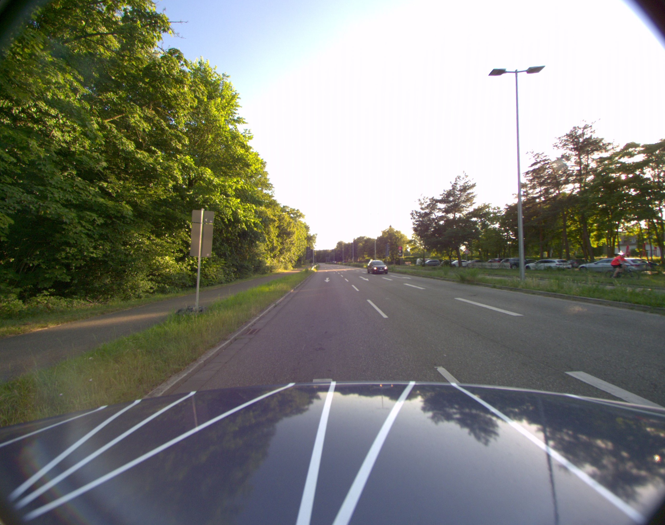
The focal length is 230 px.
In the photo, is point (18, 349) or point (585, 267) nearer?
point (18, 349)

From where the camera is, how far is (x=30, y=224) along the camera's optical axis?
7.18 m

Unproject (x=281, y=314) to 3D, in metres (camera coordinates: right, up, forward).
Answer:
(-1.76, -1.64, 7.79)

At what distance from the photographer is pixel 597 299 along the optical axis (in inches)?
291

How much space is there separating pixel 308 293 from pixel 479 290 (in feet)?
28.6

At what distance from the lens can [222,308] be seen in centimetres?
761

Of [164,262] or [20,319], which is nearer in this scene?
[20,319]

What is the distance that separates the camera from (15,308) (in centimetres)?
654

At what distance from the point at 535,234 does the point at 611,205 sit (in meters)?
19.3

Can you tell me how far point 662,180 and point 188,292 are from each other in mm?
50522

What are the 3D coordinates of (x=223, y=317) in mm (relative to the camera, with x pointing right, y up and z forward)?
(-2977, -1419, 6279)

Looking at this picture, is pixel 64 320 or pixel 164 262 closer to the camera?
pixel 64 320

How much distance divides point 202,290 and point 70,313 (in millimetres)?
6145

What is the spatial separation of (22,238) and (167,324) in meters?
6.73

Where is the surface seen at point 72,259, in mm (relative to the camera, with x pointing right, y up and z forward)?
(-8240, 188, 7368)

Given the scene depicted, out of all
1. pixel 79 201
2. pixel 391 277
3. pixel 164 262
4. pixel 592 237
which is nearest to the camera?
pixel 79 201

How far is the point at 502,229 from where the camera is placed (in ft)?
158

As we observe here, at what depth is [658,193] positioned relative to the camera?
25.9 meters

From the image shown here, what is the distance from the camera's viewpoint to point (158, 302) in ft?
30.2

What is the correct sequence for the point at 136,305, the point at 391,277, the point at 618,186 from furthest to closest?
the point at 618,186 → the point at 391,277 → the point at 136,305

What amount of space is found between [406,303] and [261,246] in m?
19.3

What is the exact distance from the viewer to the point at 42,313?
6334mm

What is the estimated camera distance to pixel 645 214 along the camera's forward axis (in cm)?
2604
